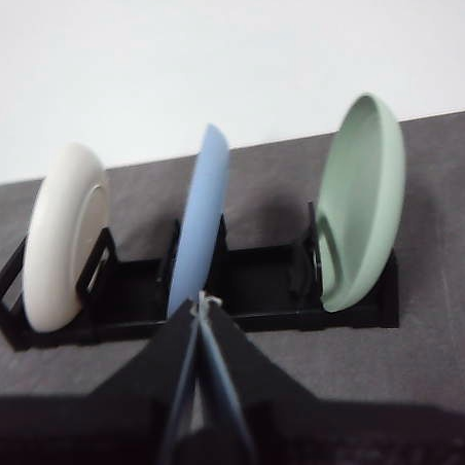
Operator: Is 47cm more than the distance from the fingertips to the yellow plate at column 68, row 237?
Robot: yes
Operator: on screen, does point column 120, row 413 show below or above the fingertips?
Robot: below
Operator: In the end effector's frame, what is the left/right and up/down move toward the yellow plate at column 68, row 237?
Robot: 12.1cm to the left, 9.2cm down
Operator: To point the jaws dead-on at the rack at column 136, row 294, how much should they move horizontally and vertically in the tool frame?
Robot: 7.8cm to the left, 20.2cm down
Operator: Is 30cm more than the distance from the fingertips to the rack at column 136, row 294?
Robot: no
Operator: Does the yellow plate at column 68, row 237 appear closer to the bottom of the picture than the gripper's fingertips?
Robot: no
